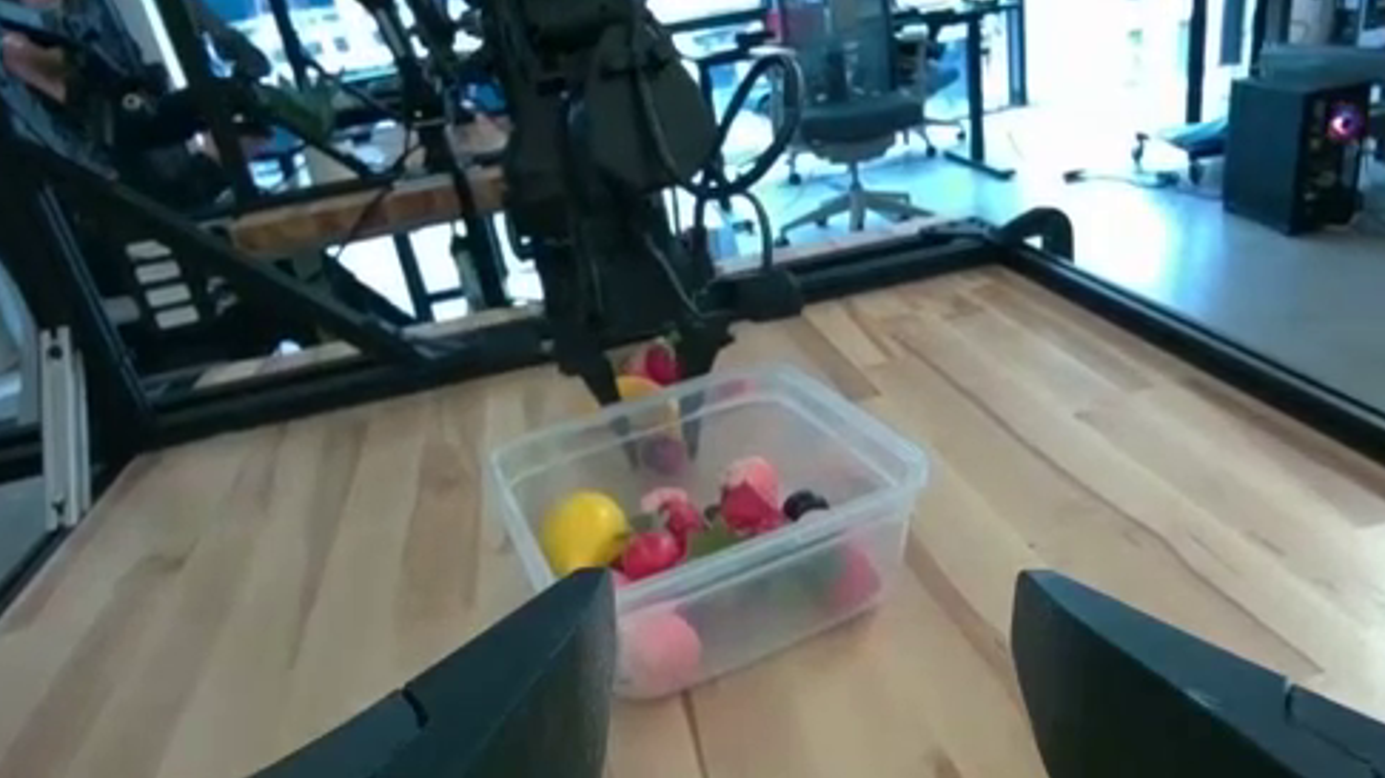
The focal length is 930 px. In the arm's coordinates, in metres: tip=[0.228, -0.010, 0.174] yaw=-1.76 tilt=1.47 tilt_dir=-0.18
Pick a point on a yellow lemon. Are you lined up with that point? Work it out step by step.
Yellow lemon: pixel (588, 522)
Going straight down, the gripper lands: below the image
Offset right in the image ≈ -0.108 m
Offset up in the image ≈ 0.283 m
Image right, in the arm's axes = (cos(yaw), sin(yaw)) = (cos(-1.76), sin(-1.76)) = (-0.188, -0.982)
Image up, in the arm's axes = (-sin(yaw), cos(yaw)) = (0.982, -0.188)
Move = offset right * image right + offset up * image up = -0.108 * (-0.188, -0.982) + 0.283 * (0.982, -0.188) = (0.298, 0.053) m
New position = tip + move = (0.228, -0.010) + (0.298, 0.053) = (0.526, 0.043) m
Distance to move = sqrt(0.298^2 + 0.053^2) = 0.303 m
Lined up (within 0.02 m)? 0.303 >= 0.02, so no
